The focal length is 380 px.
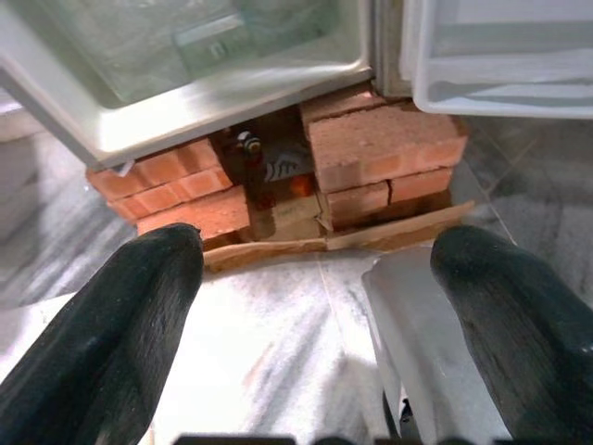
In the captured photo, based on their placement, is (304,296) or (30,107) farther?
(304,296)

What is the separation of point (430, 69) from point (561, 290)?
0.34 metres

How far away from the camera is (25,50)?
1.382ft

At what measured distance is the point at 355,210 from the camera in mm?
586

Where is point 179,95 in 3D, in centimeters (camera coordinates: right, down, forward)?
(-17.2, -18.2, 54.2)

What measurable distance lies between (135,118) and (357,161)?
32.0 centimetres

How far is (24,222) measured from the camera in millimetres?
807

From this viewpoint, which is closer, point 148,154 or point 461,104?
point 461,104

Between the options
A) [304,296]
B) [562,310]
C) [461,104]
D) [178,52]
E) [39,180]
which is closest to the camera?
[562,310]

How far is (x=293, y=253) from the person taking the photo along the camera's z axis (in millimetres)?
655

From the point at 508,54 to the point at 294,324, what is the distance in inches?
17.92

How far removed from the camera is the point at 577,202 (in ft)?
2.05

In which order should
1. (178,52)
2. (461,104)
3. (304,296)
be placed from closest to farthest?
(461,104) → (178,52) → (304,296)

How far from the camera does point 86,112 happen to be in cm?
50.9

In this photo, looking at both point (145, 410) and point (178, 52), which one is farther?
point (178, 52)

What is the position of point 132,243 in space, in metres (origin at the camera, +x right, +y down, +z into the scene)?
(-0.034, 0.004, 0.077)

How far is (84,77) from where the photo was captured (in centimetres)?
50.0

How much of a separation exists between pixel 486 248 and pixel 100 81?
1.856ft

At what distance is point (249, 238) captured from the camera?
25.82 inches

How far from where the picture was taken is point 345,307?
0.60m

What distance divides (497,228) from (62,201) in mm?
867

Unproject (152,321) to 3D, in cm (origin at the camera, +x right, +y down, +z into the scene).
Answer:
(-2.7, 1.8, 6.9)

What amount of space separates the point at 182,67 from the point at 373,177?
31.0cm
